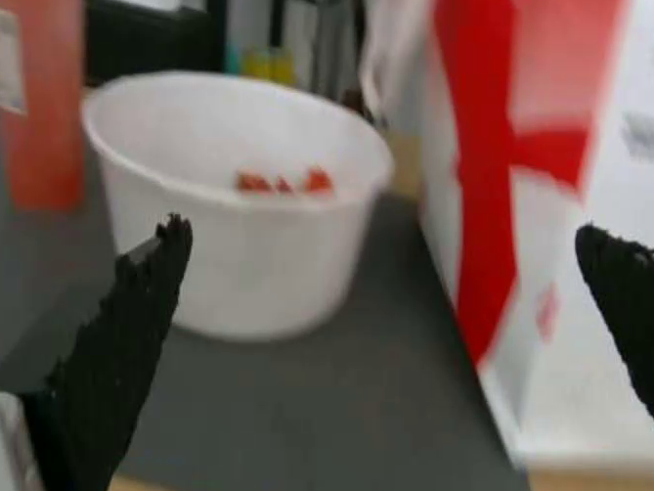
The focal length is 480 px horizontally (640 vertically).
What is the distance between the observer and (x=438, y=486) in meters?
0.268

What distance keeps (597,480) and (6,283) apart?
0.413 m

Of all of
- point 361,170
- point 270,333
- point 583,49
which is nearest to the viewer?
point 583,49

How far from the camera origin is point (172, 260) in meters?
0.115

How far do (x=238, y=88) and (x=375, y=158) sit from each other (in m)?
0.156

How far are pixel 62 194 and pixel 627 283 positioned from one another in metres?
0.441

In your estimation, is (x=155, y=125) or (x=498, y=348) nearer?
(x=498, y=348)

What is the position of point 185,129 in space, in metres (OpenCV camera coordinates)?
(-0.132, -0.082, 0.448)

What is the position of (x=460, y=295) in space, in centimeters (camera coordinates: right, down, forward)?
(9.2, 2.6, 31.9)

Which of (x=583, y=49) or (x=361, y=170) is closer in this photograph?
(x=583, y=49)

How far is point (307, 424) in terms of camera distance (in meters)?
0.295

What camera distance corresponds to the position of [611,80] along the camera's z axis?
0.694 ft

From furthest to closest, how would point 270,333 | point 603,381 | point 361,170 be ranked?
point 361,170 > point 270,333 > point 603,381

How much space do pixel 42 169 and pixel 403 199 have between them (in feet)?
1.202

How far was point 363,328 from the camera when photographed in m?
0.372

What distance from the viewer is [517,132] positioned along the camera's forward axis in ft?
0.799

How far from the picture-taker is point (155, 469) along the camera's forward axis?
25.4 cm

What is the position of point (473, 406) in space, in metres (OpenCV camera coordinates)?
(0.100, 0.082, 0.317)

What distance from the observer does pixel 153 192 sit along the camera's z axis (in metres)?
0.284

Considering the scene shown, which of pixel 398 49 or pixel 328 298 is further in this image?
pixel 328 298

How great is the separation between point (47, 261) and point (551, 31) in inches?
14.75

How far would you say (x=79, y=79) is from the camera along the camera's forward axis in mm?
408

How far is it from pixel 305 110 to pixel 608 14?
292 mm
